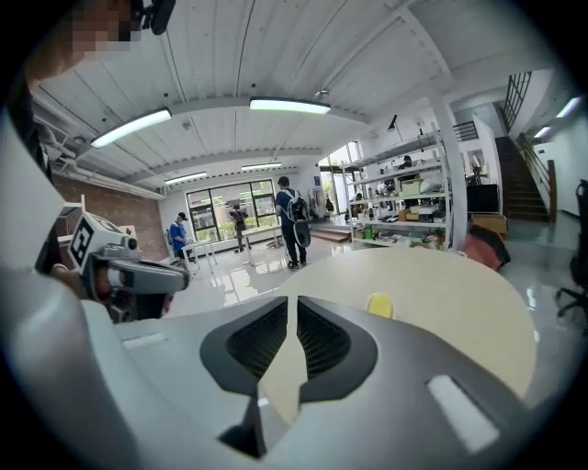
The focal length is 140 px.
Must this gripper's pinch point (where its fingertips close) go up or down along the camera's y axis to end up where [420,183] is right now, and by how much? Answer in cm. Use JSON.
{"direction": "up", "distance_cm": 73.4}

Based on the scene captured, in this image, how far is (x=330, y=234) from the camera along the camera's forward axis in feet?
13.327

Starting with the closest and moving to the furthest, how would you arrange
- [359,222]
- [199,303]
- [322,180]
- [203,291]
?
[199,303] < [203,291] < [359,222] < [322,180]

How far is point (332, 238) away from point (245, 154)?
321.9cm

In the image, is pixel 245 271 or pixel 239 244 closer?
pixel 245 271

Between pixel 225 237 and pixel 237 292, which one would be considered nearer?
pixel 237 292

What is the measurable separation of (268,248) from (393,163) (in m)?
3.864

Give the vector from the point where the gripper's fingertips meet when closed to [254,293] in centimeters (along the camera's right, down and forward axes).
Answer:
(-59.2, 89.4, 182.9)

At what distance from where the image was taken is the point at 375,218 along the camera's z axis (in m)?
2.479

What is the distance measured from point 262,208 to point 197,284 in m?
3.222

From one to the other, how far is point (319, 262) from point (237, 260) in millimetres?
3271

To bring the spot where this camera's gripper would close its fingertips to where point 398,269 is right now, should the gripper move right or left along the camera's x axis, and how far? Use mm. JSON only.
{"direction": "right", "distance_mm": 498}

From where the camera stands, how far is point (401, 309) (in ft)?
1.086

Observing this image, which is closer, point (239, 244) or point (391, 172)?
point (391, 172)

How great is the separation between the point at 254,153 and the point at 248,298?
132.35 inches

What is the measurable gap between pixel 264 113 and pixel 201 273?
12.272 ft

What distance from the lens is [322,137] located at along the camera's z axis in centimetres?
318.9

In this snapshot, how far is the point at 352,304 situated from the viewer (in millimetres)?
421

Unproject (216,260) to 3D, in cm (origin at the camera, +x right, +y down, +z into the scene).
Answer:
(-238.3, 90.7, 383.5)

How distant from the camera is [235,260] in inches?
141.46

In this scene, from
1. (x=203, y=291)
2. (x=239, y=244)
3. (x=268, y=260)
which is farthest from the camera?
(x=239, y=244)

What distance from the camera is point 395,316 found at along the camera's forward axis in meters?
0.315

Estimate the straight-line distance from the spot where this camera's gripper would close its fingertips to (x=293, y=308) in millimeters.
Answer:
425

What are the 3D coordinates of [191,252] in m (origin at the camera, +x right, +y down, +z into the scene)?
(-3.533, 0.771, 4.074)

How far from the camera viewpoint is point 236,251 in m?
4.428

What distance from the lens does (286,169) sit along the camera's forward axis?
4.933 metres

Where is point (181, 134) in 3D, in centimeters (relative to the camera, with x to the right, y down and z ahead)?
(-200.6, -170.3, 174.0)
